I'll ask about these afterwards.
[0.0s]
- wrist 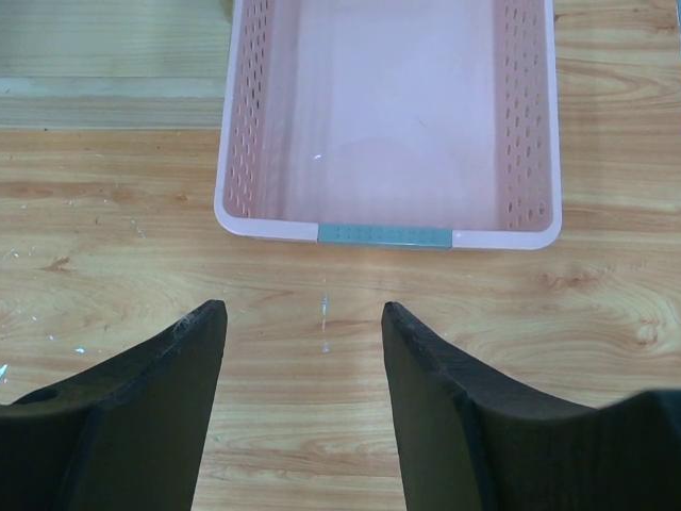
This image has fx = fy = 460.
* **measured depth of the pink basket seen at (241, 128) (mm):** 312
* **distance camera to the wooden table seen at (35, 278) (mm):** 351
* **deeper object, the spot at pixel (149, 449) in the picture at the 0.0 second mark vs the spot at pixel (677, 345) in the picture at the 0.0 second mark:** spot at pixel (677, 345) in the picture at the 0.0 second mark
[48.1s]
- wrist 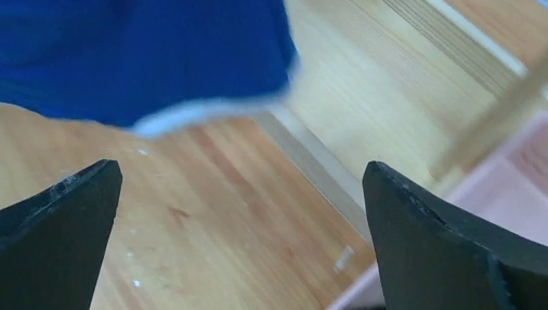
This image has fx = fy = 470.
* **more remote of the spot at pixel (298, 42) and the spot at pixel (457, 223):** spot at pixel (298, 42)
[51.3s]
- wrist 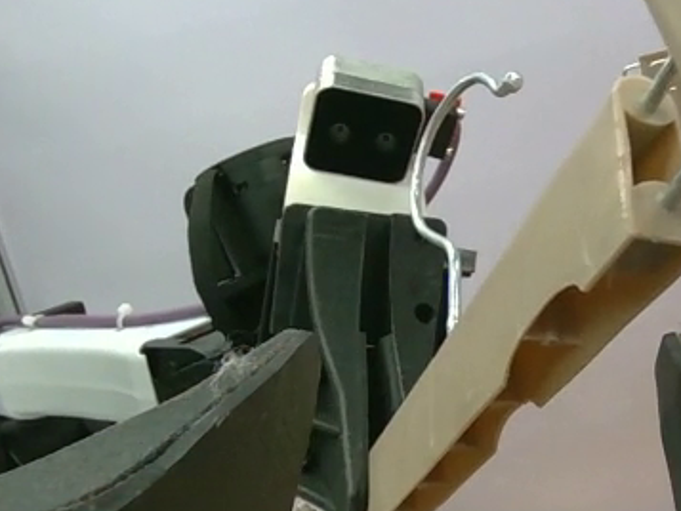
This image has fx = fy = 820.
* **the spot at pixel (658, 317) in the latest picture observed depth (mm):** 772
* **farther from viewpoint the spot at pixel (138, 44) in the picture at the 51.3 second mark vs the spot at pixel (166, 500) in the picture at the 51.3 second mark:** spot at pixel (138, 44) in the picture at the 51.3 second mark
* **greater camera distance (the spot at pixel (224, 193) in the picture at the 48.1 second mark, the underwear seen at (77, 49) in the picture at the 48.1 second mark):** spot at pixel (224, 193) in the picture at the 48.1 second mark
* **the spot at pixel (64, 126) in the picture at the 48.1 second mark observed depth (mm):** 471
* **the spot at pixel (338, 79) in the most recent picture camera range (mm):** 316
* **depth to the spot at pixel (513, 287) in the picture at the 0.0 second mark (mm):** 351
